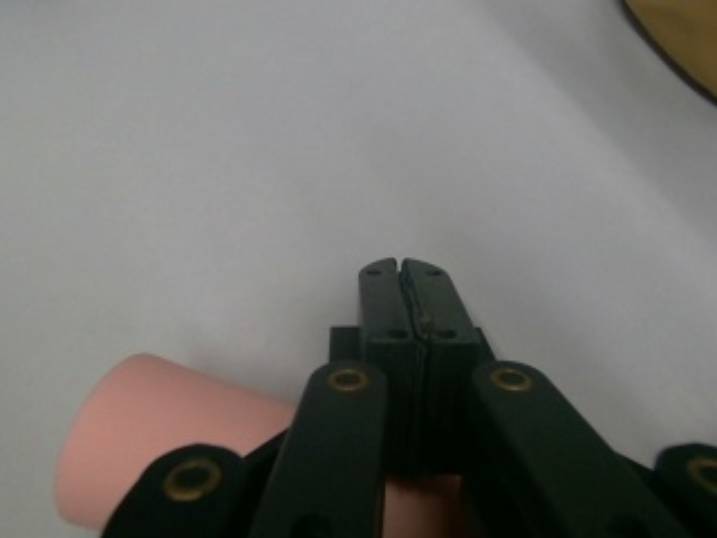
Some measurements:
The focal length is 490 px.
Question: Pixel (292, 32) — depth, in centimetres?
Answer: 14.9

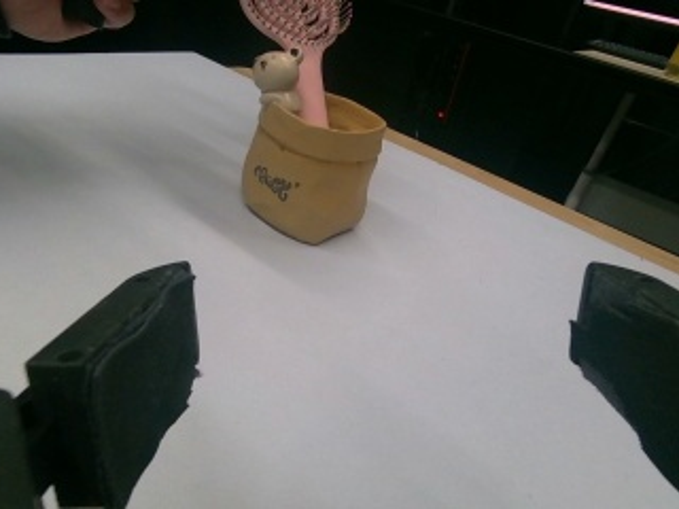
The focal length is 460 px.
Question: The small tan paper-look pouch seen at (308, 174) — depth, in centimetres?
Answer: 27.0

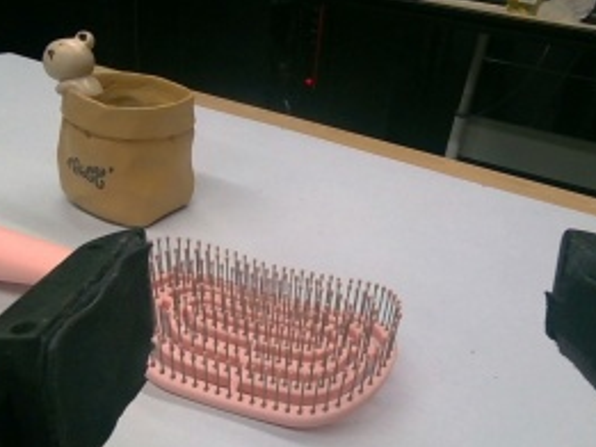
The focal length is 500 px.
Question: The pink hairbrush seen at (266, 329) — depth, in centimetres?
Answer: 21.2

